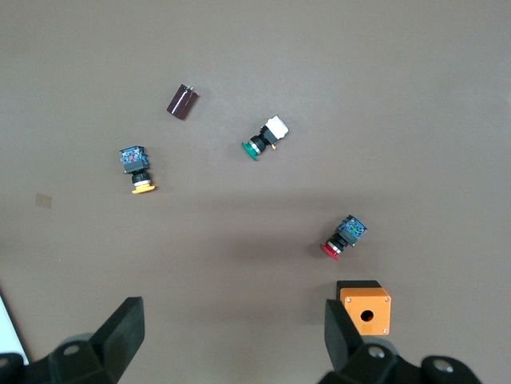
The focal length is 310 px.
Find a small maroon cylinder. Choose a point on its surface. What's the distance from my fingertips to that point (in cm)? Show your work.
Where the fingertips would meet: at (237, 306), depth ≈ 16.4 cm
Small maroon cylinder: at (185, 96), depth ≈ 50.6 cm
Ahead = object depth − fingertip depth = 50.6 − 16.4 = 34.2 cm
Right of the fingertips ≈ -10.7 cm
Down from the fingertips ≈ -21.9 cm
Straight-line distance = √(ahead² + right² + down²) = √(34.2² + (-10.7)² + (-21.9)²) = 42.0 cm
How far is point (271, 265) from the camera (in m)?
0.573
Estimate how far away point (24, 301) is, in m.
0.599
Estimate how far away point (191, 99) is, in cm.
51.4
